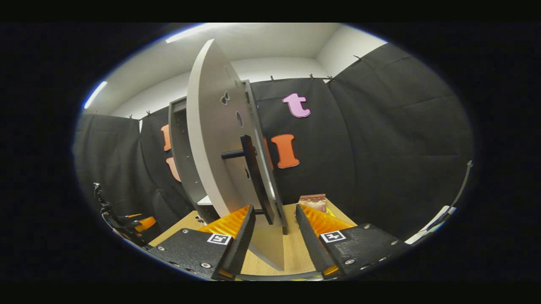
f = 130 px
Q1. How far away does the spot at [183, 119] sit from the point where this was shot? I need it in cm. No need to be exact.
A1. 53 centimeters, roughly.

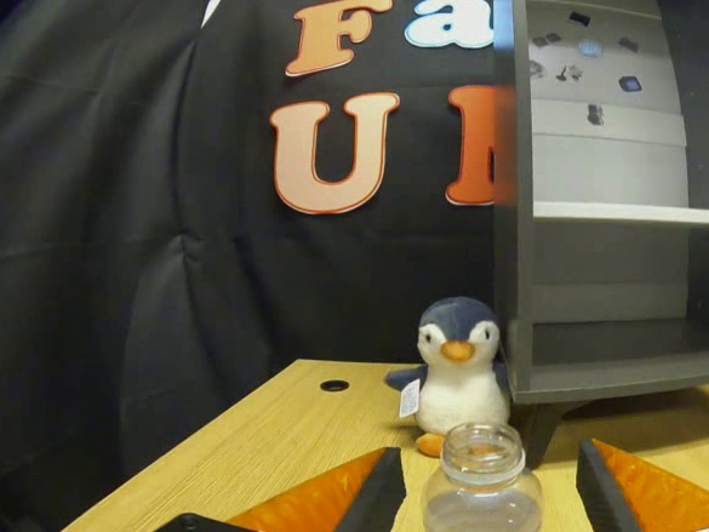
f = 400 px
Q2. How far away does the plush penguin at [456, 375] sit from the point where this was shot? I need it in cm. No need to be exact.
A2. 17 centimeters, roughly.

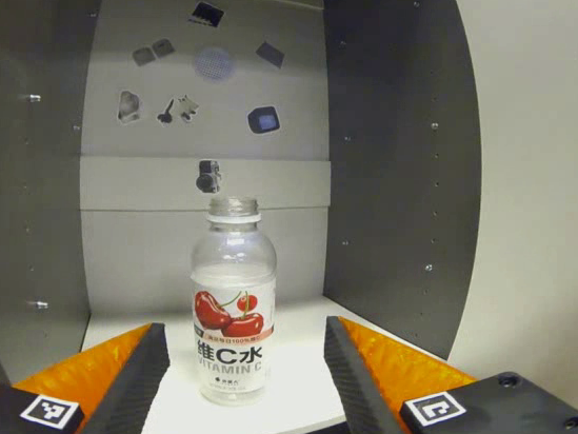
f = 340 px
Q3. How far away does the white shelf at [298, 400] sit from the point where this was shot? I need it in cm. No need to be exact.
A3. 28 centimeters, roughly.

